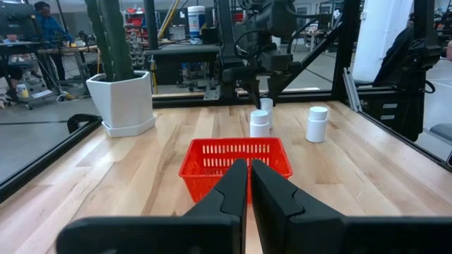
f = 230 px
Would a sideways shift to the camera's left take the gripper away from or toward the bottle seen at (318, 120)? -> away from
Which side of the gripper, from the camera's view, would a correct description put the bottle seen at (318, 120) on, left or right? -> right
